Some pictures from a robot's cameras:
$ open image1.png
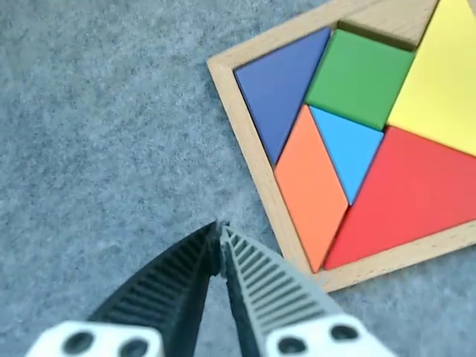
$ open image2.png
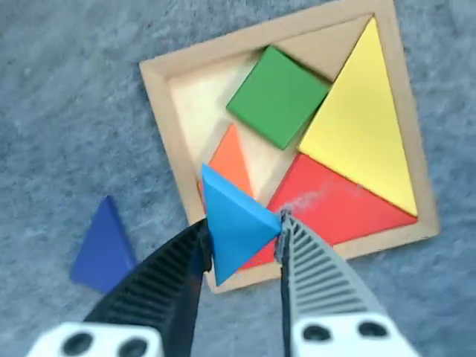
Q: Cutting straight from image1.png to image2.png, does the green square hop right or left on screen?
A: left
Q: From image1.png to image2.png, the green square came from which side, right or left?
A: right
